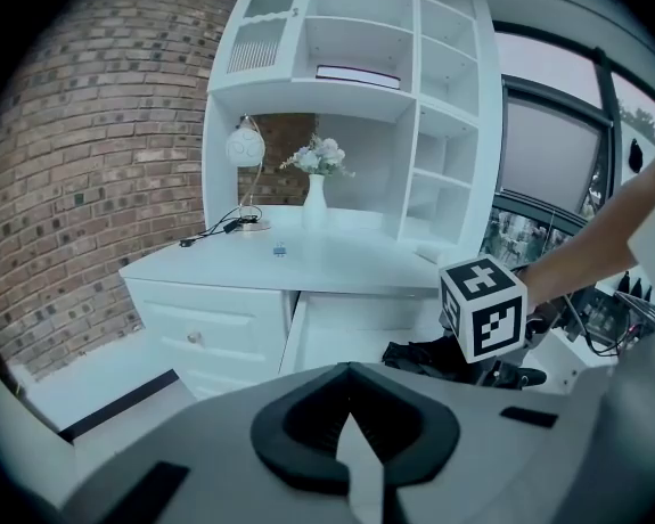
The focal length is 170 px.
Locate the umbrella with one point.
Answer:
[426,357]

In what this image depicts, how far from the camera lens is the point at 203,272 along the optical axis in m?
0.268

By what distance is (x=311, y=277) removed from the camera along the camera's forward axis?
0.267 m

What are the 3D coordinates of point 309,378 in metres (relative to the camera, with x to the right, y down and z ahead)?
(-0.011, 0.063, 0.081)

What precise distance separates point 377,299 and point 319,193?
18.91 inches

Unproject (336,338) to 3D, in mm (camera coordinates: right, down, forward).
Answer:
(16, 150, 314)

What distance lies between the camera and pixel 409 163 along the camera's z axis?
494 millimetres

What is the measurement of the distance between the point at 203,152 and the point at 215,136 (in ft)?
0.277

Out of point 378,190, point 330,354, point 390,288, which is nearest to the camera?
point 390,288

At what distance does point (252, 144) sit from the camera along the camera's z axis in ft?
1.528

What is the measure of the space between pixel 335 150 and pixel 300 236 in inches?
13.61

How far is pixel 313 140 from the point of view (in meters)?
0.576

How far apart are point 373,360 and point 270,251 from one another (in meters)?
0.310

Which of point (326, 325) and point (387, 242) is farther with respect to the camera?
point (387, 242)

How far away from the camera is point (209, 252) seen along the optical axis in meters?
0.366

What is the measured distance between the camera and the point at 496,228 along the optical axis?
0.843 m

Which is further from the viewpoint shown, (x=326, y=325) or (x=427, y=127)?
(x=427, y=127)

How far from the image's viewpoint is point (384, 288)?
251 mm
